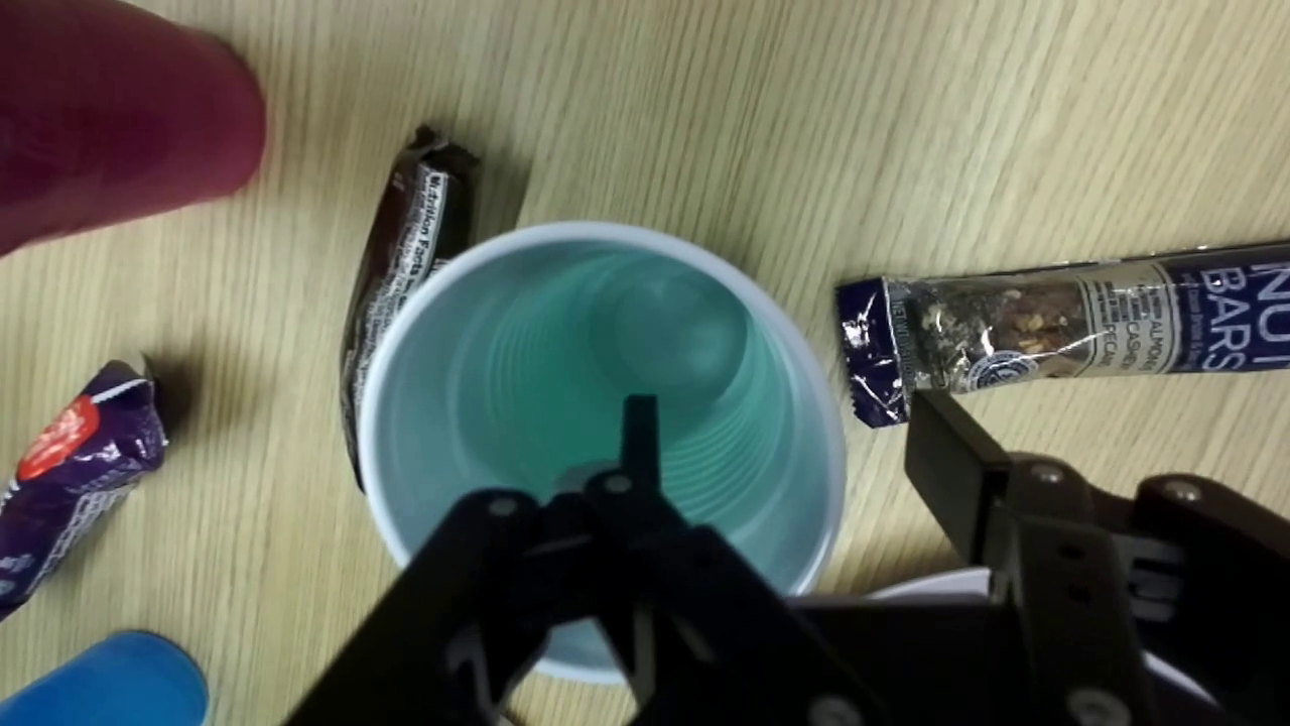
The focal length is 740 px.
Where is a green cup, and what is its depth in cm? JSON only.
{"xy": [585, 314], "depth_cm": 23.7}
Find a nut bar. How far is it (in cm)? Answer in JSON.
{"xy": [1171, 314], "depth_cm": 21.4}
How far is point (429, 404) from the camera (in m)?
0.16
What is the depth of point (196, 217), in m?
0.27
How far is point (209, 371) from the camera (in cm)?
28.3
